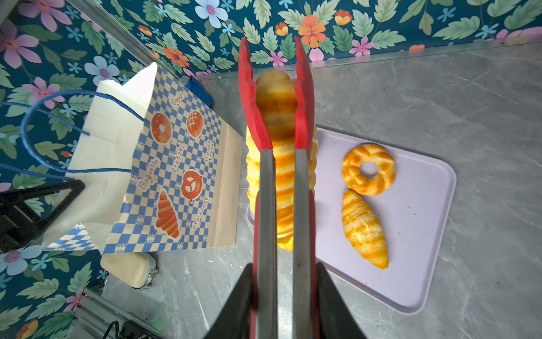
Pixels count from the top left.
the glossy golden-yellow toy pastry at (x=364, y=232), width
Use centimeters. Approximately 6.5 centimeters.
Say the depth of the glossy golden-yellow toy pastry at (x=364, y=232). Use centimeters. Depth: 34.0 centimeters.
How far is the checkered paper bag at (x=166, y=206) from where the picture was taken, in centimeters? Estimated at 30.5 centimeters.
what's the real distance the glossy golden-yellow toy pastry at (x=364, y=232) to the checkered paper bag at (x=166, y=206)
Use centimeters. Looks like 33.8 centimeters.
